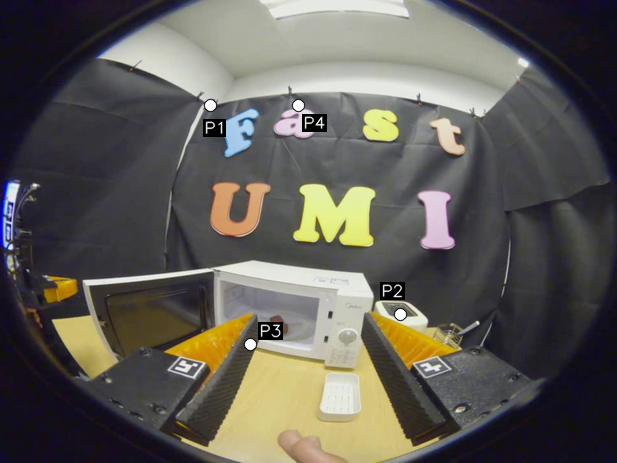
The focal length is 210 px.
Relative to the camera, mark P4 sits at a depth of 42 in.
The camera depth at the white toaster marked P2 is 20 in.
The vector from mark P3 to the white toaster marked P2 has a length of 21 in.
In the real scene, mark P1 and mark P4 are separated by 27 in, point to point.
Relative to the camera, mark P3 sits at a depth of 5 in.
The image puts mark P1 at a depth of 44 in.
